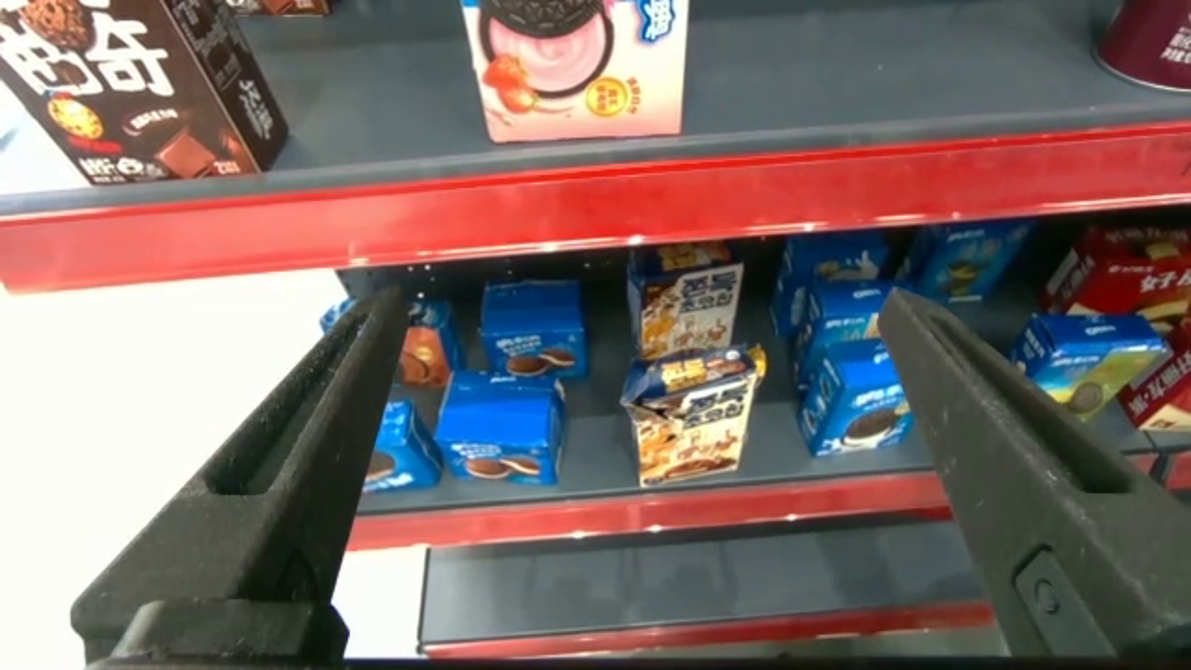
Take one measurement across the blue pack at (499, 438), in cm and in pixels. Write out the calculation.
Physical size ≈ 10.3 cm
Edge pixels: (496, 479), (504, 377)
Size in pixels = √((504 − 496)² + (479 − 377)²) = 102 px
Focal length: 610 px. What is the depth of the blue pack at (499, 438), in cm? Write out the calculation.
Depth = focal length × physical size ÷ size in pixels = 610 × 10.3 ÷ 102 = 61.6 cm
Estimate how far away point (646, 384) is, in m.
0.500
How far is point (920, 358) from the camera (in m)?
0.111
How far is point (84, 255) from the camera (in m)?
0.293
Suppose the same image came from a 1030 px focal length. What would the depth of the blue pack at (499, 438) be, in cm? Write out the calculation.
Depth = focal length × physical size ÷ size in pixels = 1030 × 10.3 ÷ 102 = 104.0 cm
